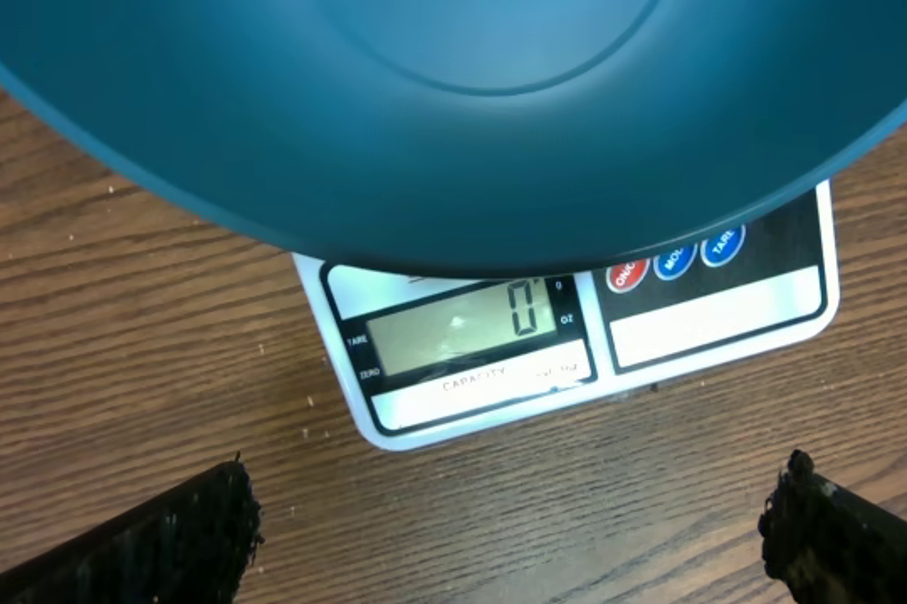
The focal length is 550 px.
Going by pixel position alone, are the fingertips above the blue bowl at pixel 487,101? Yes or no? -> no
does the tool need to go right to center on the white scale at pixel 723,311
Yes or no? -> yes
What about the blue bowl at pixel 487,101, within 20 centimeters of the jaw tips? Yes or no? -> yes
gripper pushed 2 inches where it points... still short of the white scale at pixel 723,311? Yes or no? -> yes
